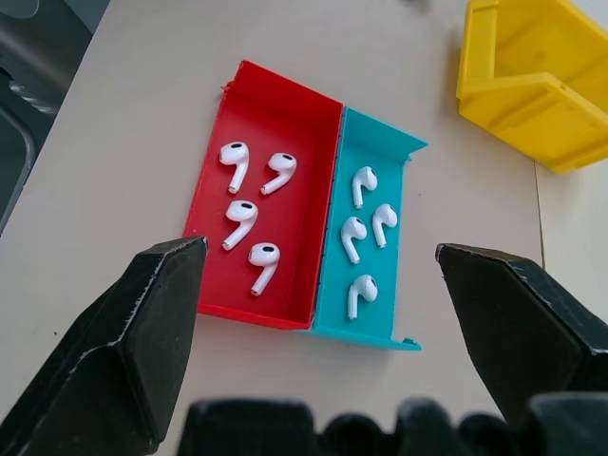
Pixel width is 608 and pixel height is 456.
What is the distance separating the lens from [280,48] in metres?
0.28

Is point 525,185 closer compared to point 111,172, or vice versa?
point 111,172

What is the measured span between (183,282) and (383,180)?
0.23 meters

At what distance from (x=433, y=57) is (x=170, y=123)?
0.850ft

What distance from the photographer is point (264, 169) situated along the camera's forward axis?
24.6 centimetres

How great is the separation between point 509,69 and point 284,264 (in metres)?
0.34

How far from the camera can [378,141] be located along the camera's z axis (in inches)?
11.02

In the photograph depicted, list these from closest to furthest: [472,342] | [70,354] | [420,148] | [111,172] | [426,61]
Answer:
1. [70,354]
2. [472,342]
3. [111,172]
4. [420,148]
5. [426,61]

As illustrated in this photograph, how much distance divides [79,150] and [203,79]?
0.09 m

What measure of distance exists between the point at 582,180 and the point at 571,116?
0.405 feet

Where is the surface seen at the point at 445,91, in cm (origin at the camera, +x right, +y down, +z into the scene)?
(13.4, -12.6, 34.7)

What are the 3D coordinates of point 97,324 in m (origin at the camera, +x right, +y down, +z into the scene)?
(-0.032, 0.015, 0.059)

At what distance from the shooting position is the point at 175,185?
0.22m

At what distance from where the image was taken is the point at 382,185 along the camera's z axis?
28.4 centimetres

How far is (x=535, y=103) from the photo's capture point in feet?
1.01

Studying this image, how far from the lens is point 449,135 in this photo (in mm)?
332

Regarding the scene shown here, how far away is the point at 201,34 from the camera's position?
257mm

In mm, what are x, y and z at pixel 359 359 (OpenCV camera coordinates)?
(37, 82, 234)

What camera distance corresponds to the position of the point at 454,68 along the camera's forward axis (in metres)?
0.36

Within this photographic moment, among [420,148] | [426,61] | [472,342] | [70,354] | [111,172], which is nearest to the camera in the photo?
[70,354]

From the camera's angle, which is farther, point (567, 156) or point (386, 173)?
point (567, 156)

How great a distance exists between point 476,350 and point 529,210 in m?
0.32

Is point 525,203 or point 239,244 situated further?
point 525,203
